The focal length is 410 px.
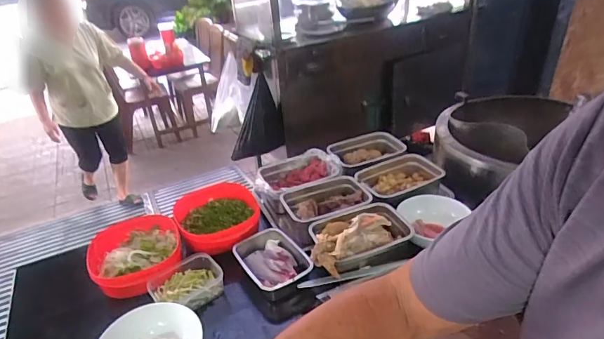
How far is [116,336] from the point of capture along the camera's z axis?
2.413 ft

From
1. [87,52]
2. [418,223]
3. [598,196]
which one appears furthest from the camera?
[87,52]

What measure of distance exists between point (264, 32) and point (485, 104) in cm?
104.7

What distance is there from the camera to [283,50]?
6.066 feet

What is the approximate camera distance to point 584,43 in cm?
136.5

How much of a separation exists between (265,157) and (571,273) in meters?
1.829

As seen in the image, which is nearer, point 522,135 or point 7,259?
point 522,135

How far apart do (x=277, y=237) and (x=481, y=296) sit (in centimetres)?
69.4

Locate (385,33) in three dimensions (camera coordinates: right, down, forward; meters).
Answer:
(0.404, -0.659, 2.090)

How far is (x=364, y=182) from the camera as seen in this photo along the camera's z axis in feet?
3.577

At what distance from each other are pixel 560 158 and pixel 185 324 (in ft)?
2.270

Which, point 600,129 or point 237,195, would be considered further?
point 237,195

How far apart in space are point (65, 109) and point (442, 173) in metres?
1.884

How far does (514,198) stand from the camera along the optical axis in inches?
11.66

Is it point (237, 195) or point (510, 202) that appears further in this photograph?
point (237, 195)

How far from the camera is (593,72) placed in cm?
135.0

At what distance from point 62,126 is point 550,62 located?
2535mm

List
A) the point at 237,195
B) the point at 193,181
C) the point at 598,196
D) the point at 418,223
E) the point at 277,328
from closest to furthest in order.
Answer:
the point at 598,196 → the point at 277,328 → the point at 418,223 → the point at 237,195 → the point at 193,181

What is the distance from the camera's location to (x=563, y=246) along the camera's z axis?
257 millimetres

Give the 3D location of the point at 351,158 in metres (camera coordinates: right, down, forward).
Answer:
(0.137, -0.028, 1.177)

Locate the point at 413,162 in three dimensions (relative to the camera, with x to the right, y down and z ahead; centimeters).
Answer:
(29.4, -1.7, 112.4)

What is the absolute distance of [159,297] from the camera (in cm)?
84.0

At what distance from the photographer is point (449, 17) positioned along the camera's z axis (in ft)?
6.546
